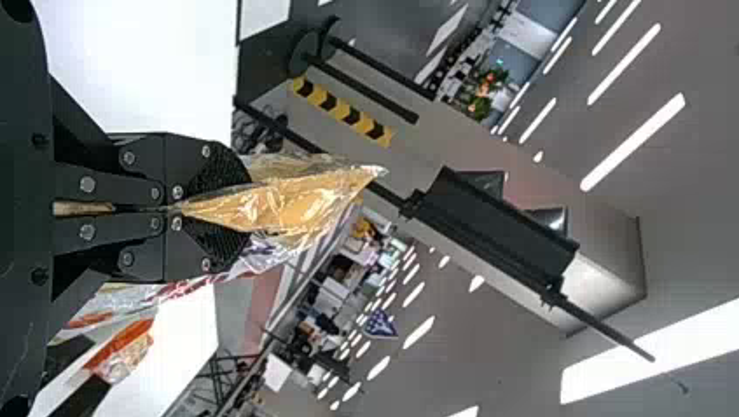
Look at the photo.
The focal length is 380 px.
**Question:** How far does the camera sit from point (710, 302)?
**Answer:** 192.4cm

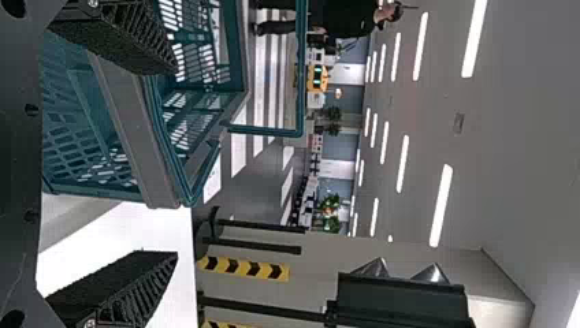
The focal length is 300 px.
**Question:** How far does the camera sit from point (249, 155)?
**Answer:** 397.3cm

